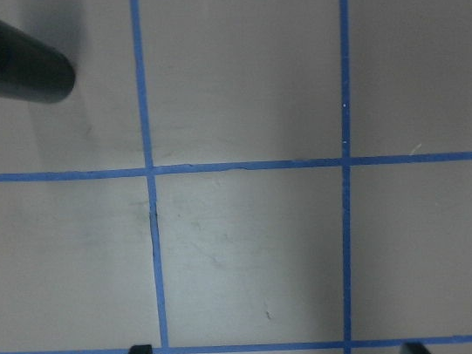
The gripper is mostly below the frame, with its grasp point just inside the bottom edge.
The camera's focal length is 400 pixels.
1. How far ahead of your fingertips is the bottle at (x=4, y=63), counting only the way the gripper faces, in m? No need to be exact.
~0.21 m.
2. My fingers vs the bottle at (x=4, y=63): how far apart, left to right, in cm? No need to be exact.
Left 22 cm.
